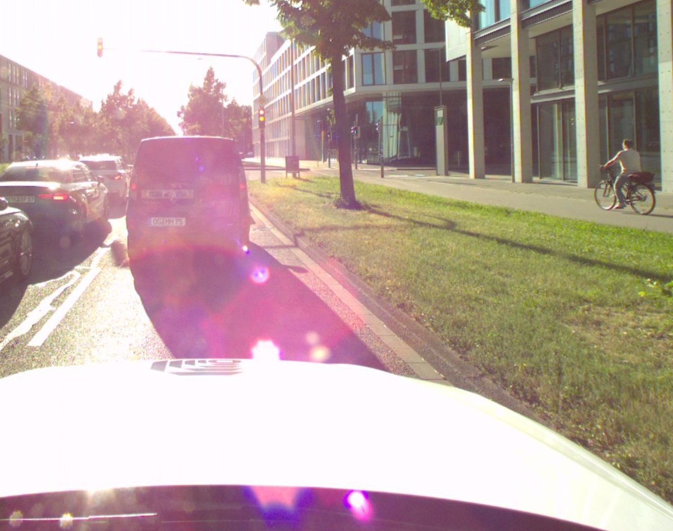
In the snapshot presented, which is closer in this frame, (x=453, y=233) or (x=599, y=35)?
(x=453, y=233)

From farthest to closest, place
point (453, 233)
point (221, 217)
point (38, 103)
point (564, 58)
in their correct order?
point (38, 103) → point (564, 58) → point (453, 233) → point (221, 217)

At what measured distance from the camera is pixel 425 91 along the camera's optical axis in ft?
168

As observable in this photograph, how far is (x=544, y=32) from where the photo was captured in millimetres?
27252

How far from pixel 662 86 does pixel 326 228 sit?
14490 mm

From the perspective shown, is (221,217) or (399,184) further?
(399,184)

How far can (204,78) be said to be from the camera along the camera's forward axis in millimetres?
63907

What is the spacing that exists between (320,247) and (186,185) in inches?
88.9

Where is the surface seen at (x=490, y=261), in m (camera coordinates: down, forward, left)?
(-0.10, 7.60, -1.74)

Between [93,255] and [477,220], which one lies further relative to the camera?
[477,220]

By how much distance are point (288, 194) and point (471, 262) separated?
10.4 meters

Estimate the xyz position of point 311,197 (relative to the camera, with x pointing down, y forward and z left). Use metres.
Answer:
(-1.94, 16.76, 0.79)

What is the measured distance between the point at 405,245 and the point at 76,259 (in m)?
4.74

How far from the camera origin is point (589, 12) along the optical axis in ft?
72.5

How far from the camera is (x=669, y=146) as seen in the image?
1975 cm

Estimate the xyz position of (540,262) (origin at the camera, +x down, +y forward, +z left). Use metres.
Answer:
(-0.11, 7.82, -2.36)

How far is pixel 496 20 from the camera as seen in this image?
1102 inches

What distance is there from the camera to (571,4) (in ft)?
75.5

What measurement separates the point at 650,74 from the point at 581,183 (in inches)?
173

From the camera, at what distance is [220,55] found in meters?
21.9

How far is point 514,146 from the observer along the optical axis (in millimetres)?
26983

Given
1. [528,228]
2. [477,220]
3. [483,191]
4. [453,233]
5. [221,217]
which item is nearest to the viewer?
[221,217]

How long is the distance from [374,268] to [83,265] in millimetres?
3748
